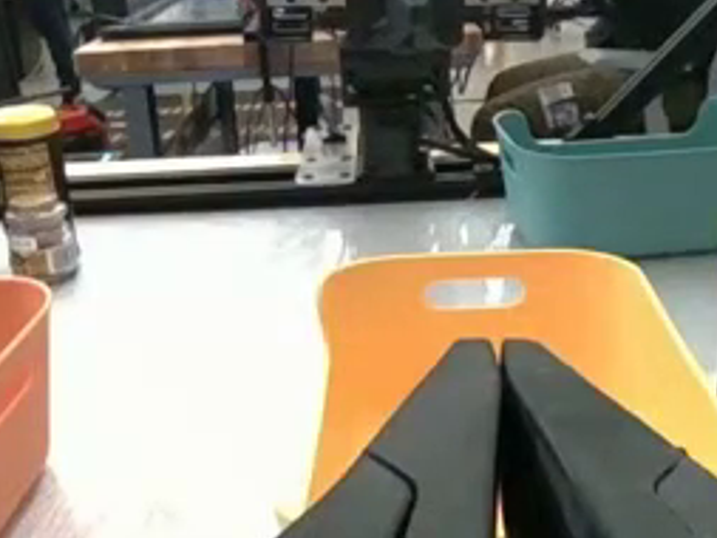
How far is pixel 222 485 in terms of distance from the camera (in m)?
0.41

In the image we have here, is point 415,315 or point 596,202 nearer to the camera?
point 415,315

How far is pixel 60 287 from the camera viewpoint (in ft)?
2.09

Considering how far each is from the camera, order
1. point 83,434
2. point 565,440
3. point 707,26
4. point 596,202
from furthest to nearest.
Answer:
point 707,26 > point 596,202 > point 83,434 > point 565,440

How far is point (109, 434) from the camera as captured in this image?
1.505ft

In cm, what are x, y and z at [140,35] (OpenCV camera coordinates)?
(-44.0, -47.7, 187.8)

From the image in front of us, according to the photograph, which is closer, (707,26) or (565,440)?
(565,440)

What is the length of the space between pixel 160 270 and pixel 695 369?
43.1cm

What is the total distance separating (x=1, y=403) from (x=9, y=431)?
0.058 ft

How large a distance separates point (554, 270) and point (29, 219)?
380mm

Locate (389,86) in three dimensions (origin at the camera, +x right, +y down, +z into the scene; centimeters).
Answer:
(2.6, -14.8, 73.4)

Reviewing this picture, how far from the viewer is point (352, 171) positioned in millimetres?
778

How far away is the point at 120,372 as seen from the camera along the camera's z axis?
0.52 metres

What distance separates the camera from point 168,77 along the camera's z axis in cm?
178.7

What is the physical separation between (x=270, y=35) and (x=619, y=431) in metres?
0.53

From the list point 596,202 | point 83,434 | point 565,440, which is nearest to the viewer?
point 565,440

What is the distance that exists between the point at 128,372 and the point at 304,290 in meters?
0.13

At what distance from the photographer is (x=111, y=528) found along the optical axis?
1.287ft

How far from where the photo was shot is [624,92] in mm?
709

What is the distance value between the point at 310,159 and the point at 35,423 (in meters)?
0.46

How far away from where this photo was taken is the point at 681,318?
530 millimetres

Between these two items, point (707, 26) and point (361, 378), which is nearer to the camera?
point (361, 378)

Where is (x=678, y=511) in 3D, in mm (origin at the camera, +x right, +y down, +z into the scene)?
(23, 17, 64)
